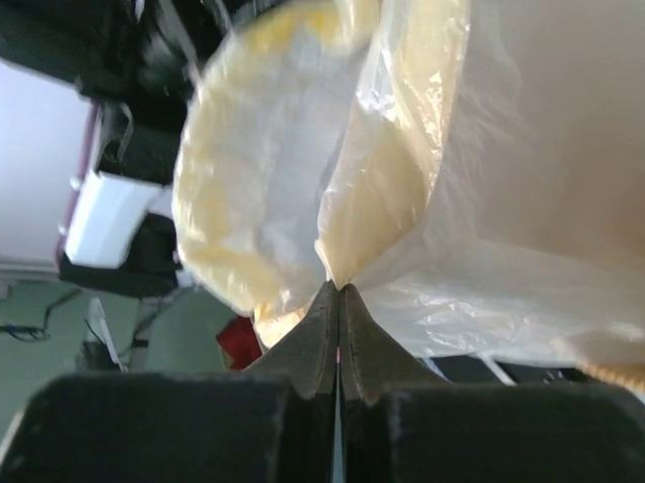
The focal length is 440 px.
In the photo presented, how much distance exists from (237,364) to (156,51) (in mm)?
901

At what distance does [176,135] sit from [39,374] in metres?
0.854

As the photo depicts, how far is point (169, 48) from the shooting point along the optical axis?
0.763ft

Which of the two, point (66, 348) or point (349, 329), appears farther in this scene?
point (66, 348)

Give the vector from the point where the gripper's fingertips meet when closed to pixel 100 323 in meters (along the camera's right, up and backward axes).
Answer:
(-0.402, -0.130, -0.642)

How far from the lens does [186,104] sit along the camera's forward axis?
0.968 feet

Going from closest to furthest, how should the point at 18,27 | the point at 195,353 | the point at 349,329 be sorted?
the point at 349,329
the point at 18,27
the point at 195,353

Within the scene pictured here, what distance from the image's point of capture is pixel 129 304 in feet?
2.772

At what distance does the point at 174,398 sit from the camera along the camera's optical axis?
0.107ft

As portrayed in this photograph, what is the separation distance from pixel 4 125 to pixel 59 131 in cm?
6.8

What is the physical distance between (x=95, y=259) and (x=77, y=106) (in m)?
0.330

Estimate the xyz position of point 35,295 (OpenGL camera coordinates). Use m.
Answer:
(-0.501, -0.094, -0.778)

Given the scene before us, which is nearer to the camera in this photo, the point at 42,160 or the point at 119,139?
the point at 119,139

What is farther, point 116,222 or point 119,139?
point 116,222

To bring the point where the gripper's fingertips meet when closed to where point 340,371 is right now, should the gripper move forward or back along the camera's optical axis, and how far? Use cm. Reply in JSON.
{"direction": "back", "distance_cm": 6.9}

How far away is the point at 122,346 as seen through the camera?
830 mm

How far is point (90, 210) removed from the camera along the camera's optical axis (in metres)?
0.379

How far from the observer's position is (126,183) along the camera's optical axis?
1.131 ft

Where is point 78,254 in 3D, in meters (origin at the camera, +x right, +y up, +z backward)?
(-0.242, -0.013, -0.440)

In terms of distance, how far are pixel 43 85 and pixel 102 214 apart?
1.243ft

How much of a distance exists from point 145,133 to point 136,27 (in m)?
0.067

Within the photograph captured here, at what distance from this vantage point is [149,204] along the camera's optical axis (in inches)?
14.99

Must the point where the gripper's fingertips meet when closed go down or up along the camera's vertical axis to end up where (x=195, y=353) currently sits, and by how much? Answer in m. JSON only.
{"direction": "down", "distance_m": 0.262}

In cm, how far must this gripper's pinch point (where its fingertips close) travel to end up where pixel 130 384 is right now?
11.8

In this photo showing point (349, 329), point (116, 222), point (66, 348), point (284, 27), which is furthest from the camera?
point (66, 348)

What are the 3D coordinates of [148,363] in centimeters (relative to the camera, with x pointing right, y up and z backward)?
(-35.6, -25.1, -90.5)

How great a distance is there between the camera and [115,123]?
297 mm
